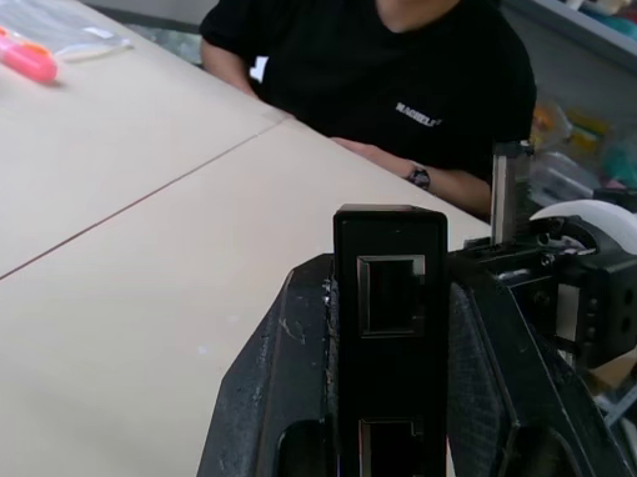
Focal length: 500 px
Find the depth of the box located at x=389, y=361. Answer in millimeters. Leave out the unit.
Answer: 83
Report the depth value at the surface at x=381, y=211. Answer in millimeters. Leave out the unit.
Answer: 86
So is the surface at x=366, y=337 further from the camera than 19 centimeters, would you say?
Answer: no
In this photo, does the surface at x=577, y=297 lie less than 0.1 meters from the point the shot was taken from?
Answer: no
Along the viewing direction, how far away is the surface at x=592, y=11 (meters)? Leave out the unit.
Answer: 1.453
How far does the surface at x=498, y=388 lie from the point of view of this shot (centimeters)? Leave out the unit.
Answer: 6.1
